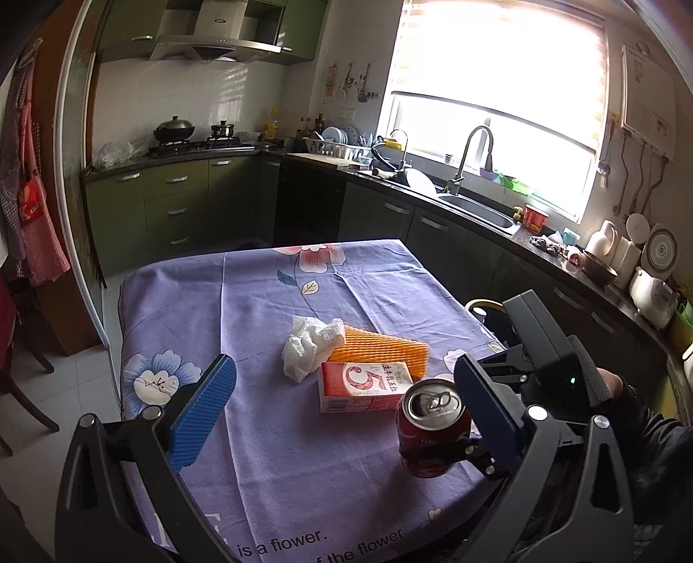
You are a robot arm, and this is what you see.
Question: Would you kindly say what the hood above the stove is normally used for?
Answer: It is normally used to draw away smoke, steam and smells from cooking.

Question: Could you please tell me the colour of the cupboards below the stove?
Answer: The cupboards below the stove are green.

Question: If you measured from the camera, would the crumpled white tissue seen at x=310, y=347 or the purple flowered cloth seen at x=243, y=303 be closer?
Answer: the crumpled white tissue

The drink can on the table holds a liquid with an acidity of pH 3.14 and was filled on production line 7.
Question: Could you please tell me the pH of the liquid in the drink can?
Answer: The liquid in the drink can has a pH of 3.14.

Question: How far away does the spot seen at x=364, y=386 sit from the point where this was shot?
Answer: 11.9 inches

Question: How far away from the viewer does the yellow-rimmed bin seen at x=487, y=305 sit?
Answer: 26.9 inches

Question: Measure how far the crumpled white tissue seen at x=310, y=347 and the sink seen at x=477, y=208 are from each other.
Answer: 49.3 inches

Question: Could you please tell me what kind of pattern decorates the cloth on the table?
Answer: The cloth is decorated with large flowers and some printed words.

